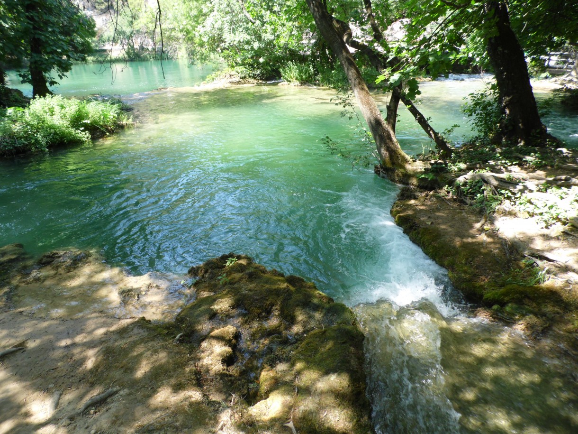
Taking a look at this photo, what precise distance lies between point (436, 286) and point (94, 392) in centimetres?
416

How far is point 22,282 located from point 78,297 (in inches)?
42.9

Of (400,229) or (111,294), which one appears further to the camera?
(400,229)

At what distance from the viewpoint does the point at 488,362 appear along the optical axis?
3145 millimetres

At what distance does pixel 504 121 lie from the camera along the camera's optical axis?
7695 mm

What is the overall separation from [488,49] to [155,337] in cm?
896

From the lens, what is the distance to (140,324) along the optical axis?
3451mm

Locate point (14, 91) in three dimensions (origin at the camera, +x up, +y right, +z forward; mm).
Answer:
(5688, -12464, 14523)

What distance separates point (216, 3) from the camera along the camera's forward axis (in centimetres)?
2414

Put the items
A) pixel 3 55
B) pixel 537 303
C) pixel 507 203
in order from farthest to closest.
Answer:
pixel 3 55, pixel 507 203, pixel 537 303

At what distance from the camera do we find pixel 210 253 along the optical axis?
5.73m

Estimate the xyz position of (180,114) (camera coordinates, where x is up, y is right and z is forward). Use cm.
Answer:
(529, -559, 1642)

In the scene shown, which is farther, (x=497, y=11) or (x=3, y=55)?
(x=3, y=55)

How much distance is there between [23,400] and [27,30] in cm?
1439

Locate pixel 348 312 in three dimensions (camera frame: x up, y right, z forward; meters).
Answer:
(-1.02, 0.64, 3.41)

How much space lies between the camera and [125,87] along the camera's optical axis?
25.3 meters

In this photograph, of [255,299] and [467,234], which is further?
[467,234]

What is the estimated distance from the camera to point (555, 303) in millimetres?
3613

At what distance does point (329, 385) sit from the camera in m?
2.50

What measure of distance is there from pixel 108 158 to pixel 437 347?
1078 centimetres

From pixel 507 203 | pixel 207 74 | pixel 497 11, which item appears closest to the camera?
pixel 507 203

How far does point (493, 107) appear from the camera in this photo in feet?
29.6

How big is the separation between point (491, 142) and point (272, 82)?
22.0 meters
